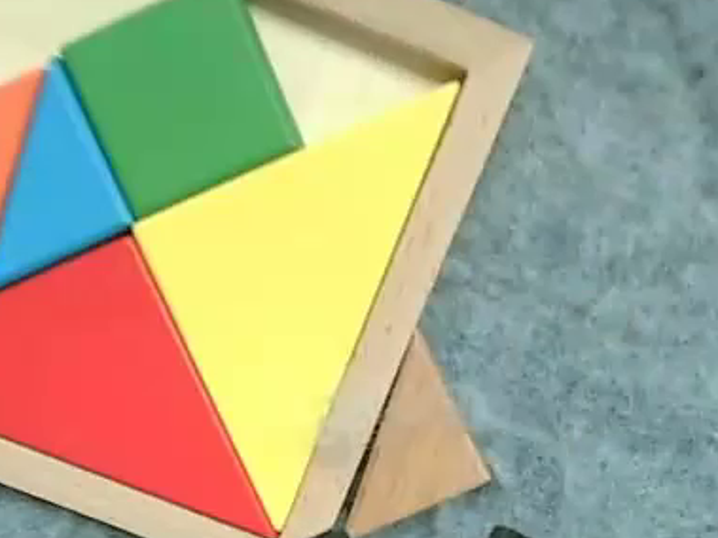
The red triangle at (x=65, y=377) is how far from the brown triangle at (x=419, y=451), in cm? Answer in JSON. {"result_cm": 7.3}
